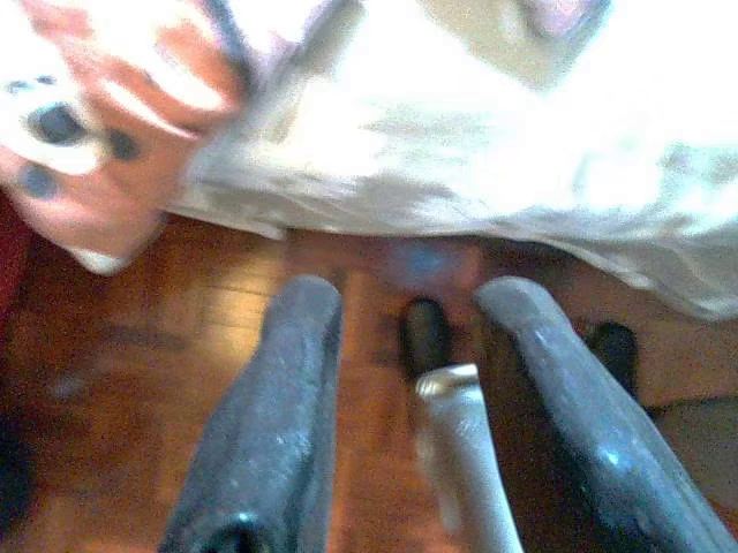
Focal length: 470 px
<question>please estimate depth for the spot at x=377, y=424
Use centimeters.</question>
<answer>67.7 centimetres.</answer>
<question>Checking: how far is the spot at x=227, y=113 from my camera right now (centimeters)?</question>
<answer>19.0 centimetres.</answer>
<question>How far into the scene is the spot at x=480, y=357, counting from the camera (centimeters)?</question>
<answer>9.9 centimetres.</answer>
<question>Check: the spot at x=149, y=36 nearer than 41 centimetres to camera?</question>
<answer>Yes.</answer>
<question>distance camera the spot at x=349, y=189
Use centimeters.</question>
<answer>23.7 centimetres.</answer>
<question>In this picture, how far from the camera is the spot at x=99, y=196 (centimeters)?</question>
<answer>20.3 centimetres.</answer>
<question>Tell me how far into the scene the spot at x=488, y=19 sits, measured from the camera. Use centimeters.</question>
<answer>18.8 centimetres.</answer>
